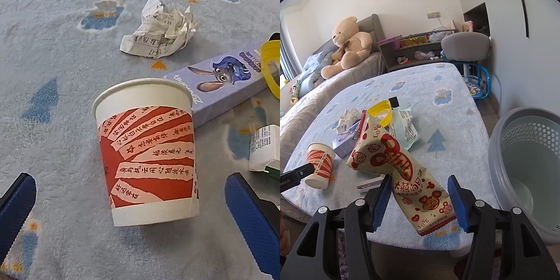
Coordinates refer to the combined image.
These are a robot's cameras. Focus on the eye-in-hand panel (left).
how wide the paper cup at (148, 149) is?
Answer:
around 2.1 inches
Give an estimate of the overall length of the paper cup at (148, 149).
Answer:
around 3.2 inches
